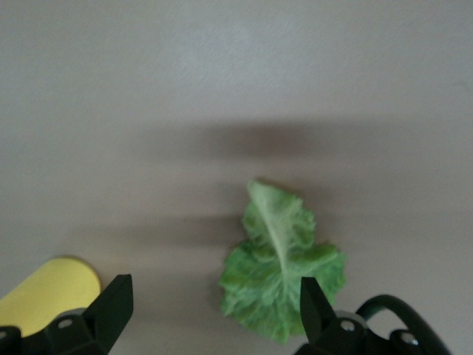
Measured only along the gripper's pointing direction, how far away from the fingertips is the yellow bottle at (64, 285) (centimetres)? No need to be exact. 8
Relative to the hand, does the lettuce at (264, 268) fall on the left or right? right
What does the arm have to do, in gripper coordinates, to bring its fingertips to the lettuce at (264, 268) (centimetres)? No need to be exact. 4 to the right; 3 down; 9 forward
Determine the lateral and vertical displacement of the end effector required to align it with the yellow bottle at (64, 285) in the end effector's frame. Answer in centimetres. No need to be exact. 14 to the left; 4 down
